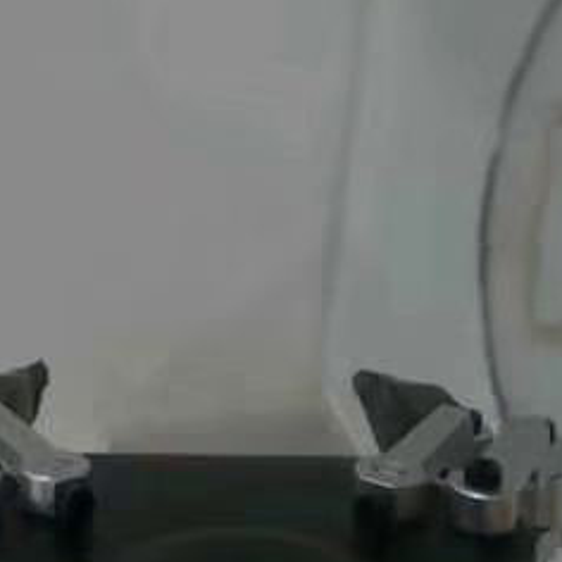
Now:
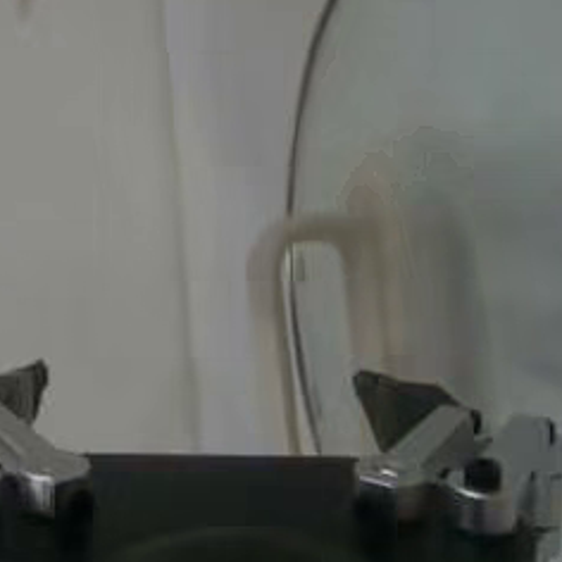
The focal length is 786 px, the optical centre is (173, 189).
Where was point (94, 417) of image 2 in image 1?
[236, 274]
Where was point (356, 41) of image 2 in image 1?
out of view
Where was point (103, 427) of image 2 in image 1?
[243, 284]
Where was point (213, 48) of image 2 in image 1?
out of view
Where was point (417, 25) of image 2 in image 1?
out of view
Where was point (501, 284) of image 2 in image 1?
out of view
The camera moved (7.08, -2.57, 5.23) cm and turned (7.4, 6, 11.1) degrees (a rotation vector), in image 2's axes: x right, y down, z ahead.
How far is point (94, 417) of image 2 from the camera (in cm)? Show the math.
Same point in image 1: (236, 274)
Lens distortion: small
With the camera's turn undone = (236, 274) rotated by (-7.4, -6, -11.1) degrees = (180, 372)
Parallax in x = 180 - 94 = 86 px
Pixels from centre = 180 - 173 = 7 px
Depth = (focal length * move right - pixels from centre * move ahead) / parallax = (786 * 7.08 - 7 * 5.23) / 86 = (5564.88 - 36.61) / 86 = 5528.27 / 86 = 64.3 cm
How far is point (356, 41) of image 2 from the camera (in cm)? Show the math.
Same point in image 1: out of view, so can't triangulate
Depth ≈ 31.1 cm
